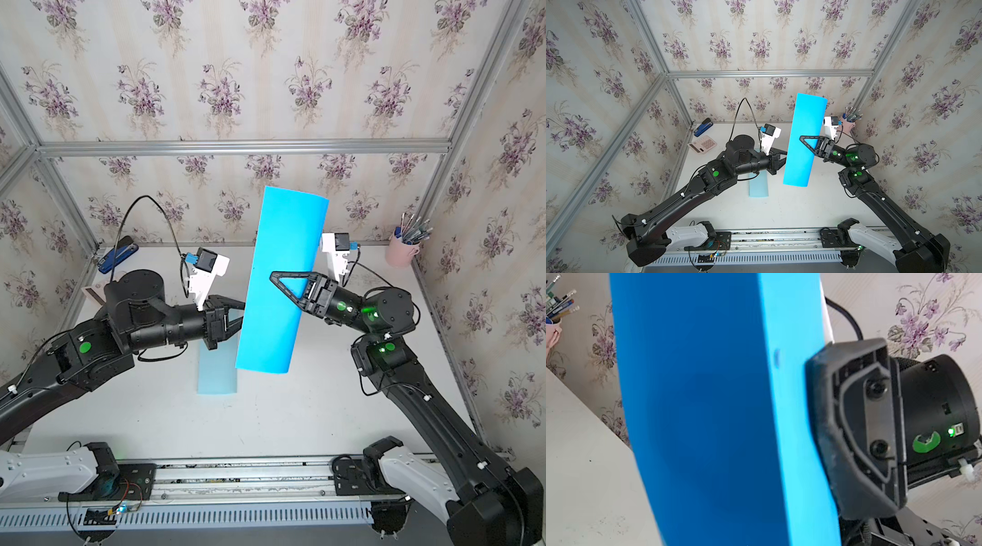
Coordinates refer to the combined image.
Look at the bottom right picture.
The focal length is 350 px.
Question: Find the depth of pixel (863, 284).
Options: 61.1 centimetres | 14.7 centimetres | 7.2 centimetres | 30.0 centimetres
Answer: 61.1 centimetres

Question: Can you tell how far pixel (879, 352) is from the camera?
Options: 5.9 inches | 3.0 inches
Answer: 5.9 inches

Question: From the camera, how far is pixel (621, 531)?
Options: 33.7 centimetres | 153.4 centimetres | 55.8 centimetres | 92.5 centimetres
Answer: 55.8 centimetres

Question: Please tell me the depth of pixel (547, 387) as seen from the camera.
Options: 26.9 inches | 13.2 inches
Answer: 26.9 inches

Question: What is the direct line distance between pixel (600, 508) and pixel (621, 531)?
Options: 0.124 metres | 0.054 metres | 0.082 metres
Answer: 0.054 metres

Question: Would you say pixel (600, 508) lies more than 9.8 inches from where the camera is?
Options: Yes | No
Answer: Yes

